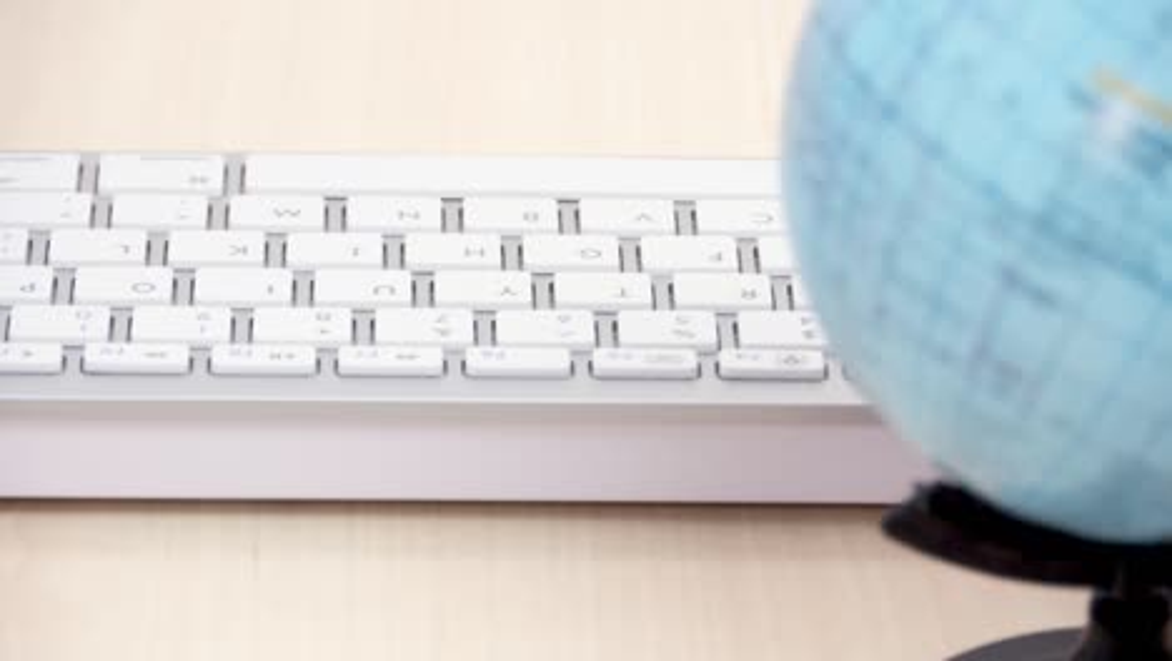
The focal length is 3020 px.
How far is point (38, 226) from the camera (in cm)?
48.4
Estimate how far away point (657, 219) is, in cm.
49.1
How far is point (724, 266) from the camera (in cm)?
48.5
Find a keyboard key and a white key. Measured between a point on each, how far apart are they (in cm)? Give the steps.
Keyboard key: at (507, 174), depth ≈ 49.6 cm
White key: at (161, 174), depth ≈ 49.3 cm
Difference across the image ≈ 5.6 cm
Depth difference = 49.6 - 49.3 = 0.3 cm
Distance = √(difference across the image² + depth difference²) = √(5.6² + 0.3²) = 5.6 cm
